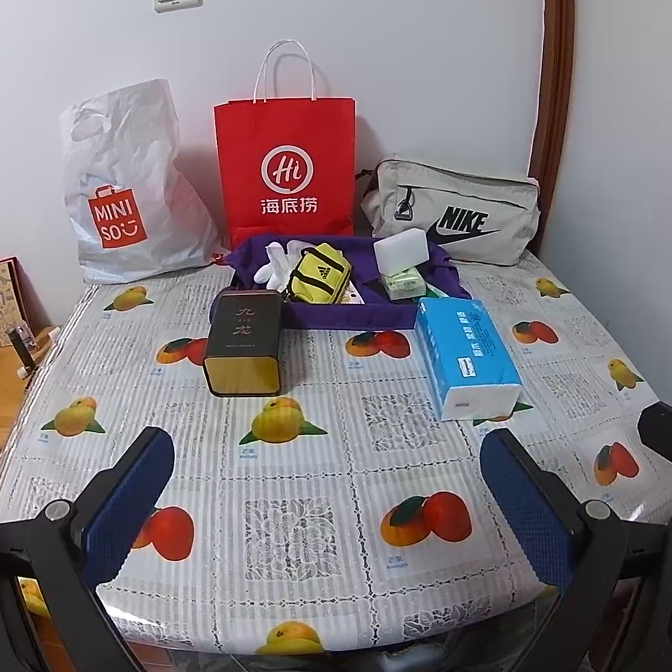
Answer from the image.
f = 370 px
In the picture, is the white sponge block at pixel [400, 249] further left or further right than the white Miniso bag at pixel [123, 190]?
[A] right [B] left
[A]
With an aperture of 0.033 m, is the gripper too narrow for the dark tin box at pixel [246, 342]?
[A] No [B] Yes
[B]
I need the purple cloth at pixel [346, 318] at the grey Nike bag at pixel [454, 211]. Do I move it left or right in the picture?
[A] left [B] right
[B]
Tell me whether the red paper bag at pixel [285, 166] needs to go down or up in the image to reach the blue tissue pack at pixel [466, 356].
[A] up [B] down
[B]
In this wrist-camera shot, is the blue tissue pack at pixel [466, 356] to the right or the left of the red paper bag at pixel [285, 166]?
[A] left [B] right
[B]
The dark tin box at pixel [246, 342] doesn't move. Which way, right or left, does the white Miniso bag at pixel [123, 190] need to travel in the image to reach it?
[A] right [B] left
[A]
Image-space vertical direction needed to move the red paper bag at pixel [285, 166] onto the purple cloth at pixel [346, 318]: up or down?
[A] down [B] up
[A]
